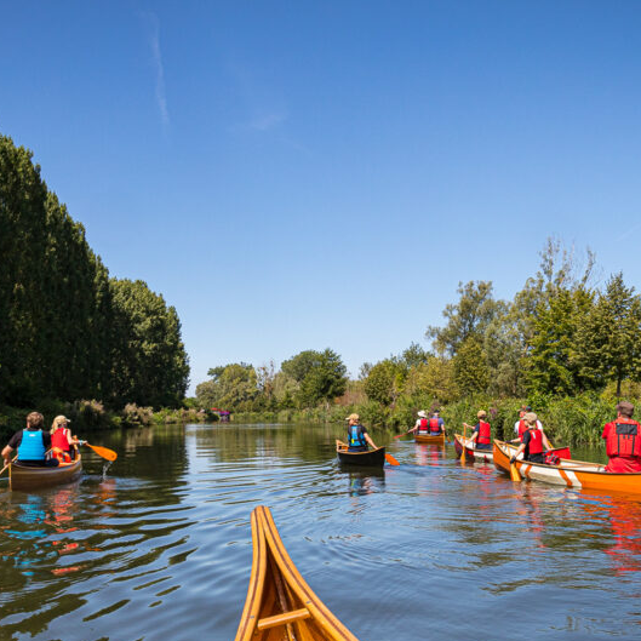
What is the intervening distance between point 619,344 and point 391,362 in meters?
34.4

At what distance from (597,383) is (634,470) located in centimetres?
2266

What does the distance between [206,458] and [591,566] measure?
15825mm

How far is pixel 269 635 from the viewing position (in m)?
3.06

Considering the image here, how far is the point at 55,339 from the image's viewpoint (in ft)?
112

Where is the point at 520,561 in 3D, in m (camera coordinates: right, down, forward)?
(2.33, 2.82, 6.43)

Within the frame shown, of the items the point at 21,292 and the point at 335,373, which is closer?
the point at 21,292

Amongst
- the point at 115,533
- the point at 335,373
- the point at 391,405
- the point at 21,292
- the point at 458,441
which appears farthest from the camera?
the point at 335,373

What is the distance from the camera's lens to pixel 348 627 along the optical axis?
4.56 meters

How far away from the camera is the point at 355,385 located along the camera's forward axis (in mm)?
71502

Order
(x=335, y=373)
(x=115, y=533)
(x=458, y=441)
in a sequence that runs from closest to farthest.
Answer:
(x=115, y=533)
(x=458, y=441)
(x=335, y=373)

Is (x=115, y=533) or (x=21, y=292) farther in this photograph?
(x=21, y=292)

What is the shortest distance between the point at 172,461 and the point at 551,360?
24.8 meters

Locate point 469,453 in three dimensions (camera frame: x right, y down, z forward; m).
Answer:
(4.92, 4.44, 18.43)

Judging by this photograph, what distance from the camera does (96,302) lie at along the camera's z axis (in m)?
46.2

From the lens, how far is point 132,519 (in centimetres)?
873

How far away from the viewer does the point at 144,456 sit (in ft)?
67.2

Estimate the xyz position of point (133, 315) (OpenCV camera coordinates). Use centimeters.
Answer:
(-2159, -47, 6398)

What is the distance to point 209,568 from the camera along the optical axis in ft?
20.0

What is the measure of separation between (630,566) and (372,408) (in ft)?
140

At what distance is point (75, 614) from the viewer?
4.66 metres

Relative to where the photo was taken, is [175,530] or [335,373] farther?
[335,373]

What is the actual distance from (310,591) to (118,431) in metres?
39.5
